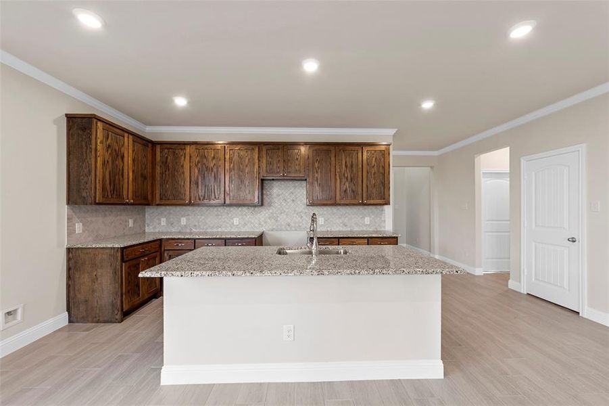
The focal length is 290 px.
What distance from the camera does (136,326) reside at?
3.19 meters

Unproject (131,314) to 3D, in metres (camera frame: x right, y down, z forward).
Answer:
(-2.08, 1.34, 3.51)

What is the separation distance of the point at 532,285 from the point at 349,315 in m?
3.62

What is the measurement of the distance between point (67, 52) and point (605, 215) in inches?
220

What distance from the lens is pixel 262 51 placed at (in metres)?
2.43

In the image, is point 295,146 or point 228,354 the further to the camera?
point 295,146

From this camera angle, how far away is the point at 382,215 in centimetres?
500

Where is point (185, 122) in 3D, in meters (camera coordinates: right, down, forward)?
(-1.84, -1.25, 4.51)

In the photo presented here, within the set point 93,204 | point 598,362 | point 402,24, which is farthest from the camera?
point 93,204

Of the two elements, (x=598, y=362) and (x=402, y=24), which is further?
(x=598, y=362)

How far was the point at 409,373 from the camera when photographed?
2.19 meters

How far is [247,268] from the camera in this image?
1949 millimetres

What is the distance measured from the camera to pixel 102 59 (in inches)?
102

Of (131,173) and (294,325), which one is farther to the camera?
(131,173)

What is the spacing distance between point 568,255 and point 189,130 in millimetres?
5643

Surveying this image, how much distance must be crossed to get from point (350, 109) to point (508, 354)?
3112 mm

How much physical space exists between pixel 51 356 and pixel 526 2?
4.51 meters

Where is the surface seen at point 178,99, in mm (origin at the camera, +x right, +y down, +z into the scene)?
(-1524, -1249, 3541)

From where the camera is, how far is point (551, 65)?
2.70 metres

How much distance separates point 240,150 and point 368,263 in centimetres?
315

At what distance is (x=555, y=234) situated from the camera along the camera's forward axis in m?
3.84

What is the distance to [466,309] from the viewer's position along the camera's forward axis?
3.68 meters

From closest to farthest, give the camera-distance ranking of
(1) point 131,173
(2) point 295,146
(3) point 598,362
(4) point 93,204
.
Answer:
(3) point 598,362 < (4) point 93,204 < (1) point 131,173 < (2) point 295,146
